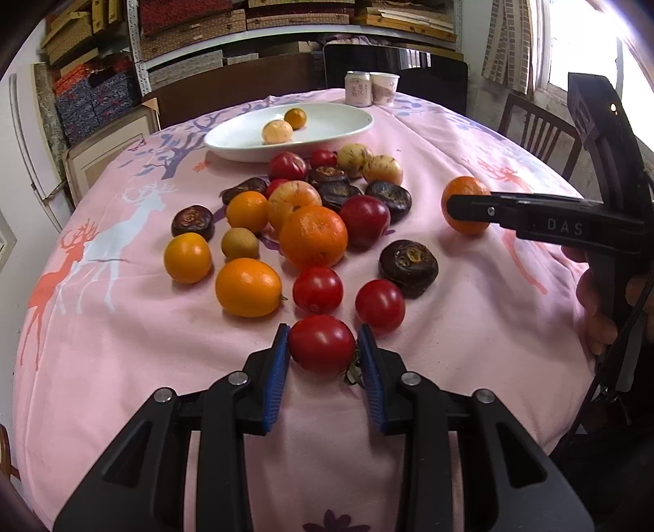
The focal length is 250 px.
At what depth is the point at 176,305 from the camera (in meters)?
0.156

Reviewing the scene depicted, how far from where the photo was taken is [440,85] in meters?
1.089

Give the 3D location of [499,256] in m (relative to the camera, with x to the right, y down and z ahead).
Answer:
(0.145, -0.011, 0.169)

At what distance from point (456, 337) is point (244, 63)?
4.485ft

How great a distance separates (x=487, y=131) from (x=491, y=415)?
0.564 metres

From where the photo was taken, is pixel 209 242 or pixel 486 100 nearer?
pixel 209 242

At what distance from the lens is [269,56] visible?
943 millimetres

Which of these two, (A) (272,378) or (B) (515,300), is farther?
(B) (515,300)

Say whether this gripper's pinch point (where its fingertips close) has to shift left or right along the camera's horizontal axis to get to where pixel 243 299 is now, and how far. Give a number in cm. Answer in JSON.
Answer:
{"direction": "left", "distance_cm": 4.5}

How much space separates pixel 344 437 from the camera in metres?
0.093

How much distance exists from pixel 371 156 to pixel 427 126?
0.259 m

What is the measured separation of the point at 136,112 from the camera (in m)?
0.785

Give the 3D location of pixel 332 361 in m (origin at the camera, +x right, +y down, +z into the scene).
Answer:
(0.004, 0.039, 0.103)

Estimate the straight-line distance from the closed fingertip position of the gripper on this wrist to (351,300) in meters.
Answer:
0.036

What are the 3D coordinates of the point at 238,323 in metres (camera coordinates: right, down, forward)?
(-0.053, 0.033, 0.147)

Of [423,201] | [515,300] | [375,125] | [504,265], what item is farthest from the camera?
[375,125]

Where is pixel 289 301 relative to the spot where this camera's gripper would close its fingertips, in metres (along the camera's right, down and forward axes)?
(-0.022, -0.014, 0.030)

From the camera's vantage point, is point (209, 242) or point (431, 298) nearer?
point (431, 298)

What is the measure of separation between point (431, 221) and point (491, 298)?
0.299ft

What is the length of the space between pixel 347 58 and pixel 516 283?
282.1cm

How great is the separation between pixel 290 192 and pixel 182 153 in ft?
1.101

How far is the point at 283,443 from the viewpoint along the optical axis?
0.303 feet

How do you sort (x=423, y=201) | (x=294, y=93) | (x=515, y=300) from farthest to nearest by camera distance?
(x=294, y=93) → (x=423, y=201) → (x=515, y=300)

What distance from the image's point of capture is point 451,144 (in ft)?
1.084

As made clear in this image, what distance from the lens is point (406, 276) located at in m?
0.149

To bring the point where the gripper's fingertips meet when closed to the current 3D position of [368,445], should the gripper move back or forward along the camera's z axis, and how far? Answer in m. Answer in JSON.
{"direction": "back", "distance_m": 0.042}

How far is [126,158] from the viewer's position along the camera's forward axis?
417 mm
